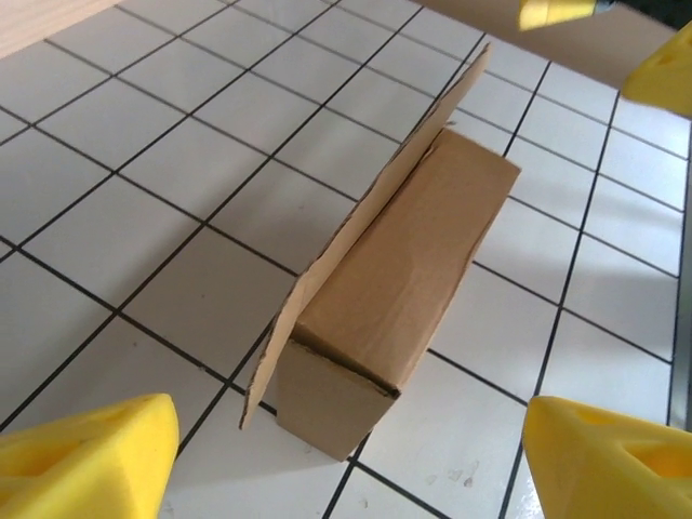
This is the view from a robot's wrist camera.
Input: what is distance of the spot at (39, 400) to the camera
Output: I'd say 0.27 metres.
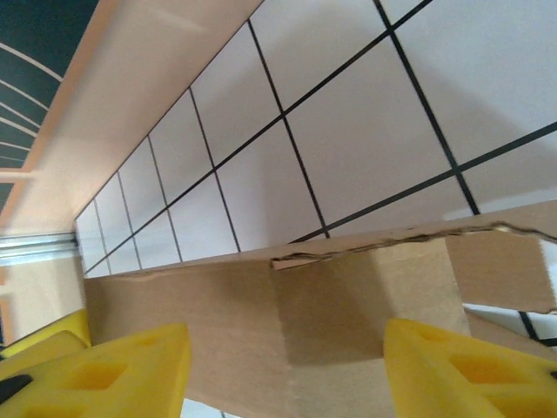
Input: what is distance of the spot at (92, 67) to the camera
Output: I'd say 0.30 metres.
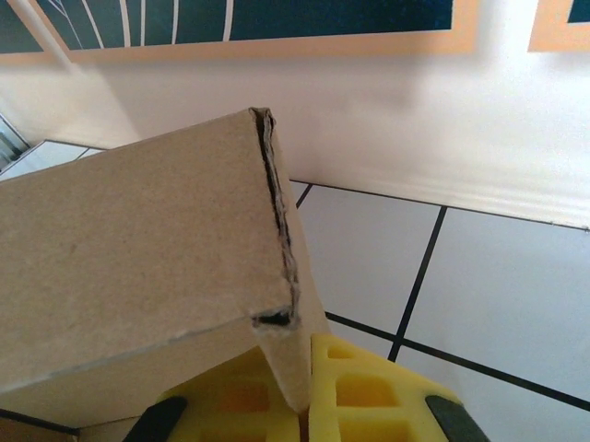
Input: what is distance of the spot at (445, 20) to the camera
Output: I'd say 0.16 metres.
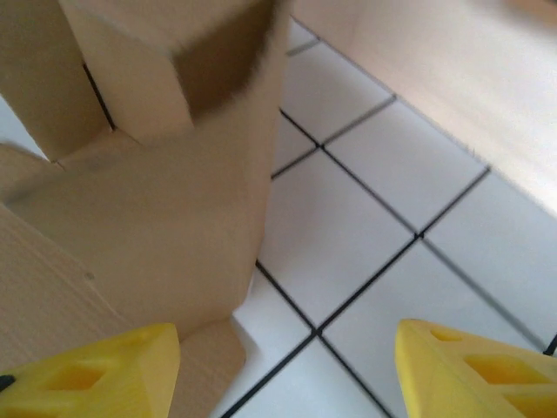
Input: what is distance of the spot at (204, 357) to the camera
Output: I'd say 0.19 metres.
